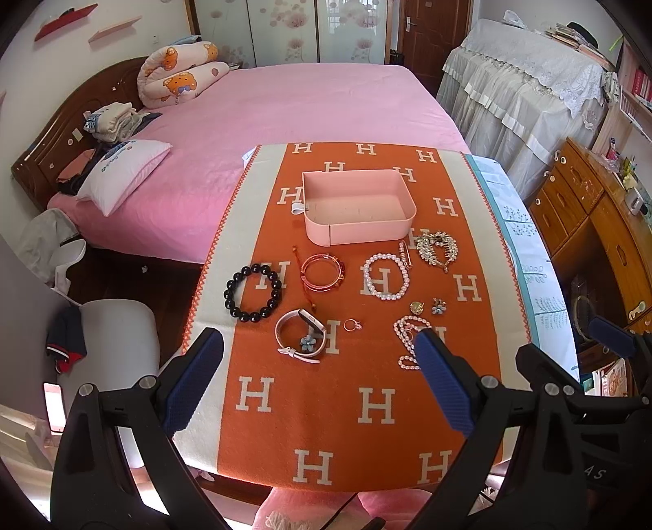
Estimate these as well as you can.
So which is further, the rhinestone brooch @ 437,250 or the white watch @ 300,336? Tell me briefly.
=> The rhinestone brooch, by depth.
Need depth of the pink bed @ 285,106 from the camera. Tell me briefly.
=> Close to 1.043 metres.
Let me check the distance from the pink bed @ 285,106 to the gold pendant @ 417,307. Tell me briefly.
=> The distance is about 1.114 metres.
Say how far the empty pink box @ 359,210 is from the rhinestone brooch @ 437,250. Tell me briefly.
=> My estimate is 0.154 metres.
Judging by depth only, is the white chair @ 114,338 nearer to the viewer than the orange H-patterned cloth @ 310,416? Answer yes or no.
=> No.
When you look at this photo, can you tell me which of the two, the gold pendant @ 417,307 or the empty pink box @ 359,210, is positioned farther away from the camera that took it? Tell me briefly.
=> The empty pink box sits farther back.
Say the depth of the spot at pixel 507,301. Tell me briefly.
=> The camera is 0.322 metres from the spot at pixel 507,301.
